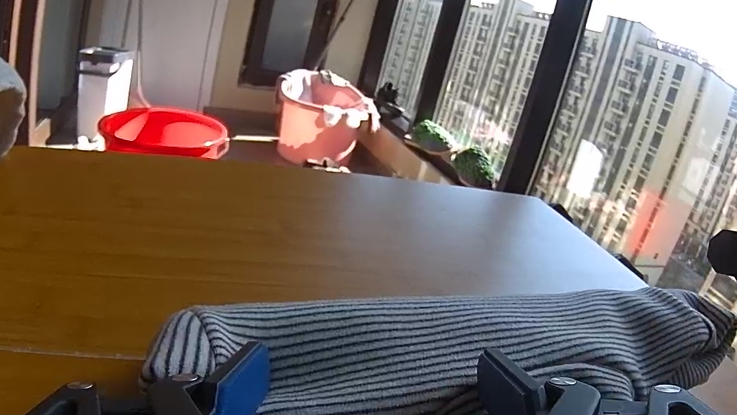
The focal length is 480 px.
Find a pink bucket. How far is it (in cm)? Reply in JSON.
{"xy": [322, 114], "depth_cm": 190.8}
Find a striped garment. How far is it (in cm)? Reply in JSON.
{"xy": [371, 402], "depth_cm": 13.4}
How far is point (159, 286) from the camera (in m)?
0.24
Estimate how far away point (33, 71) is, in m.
1.22
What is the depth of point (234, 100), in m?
2.38
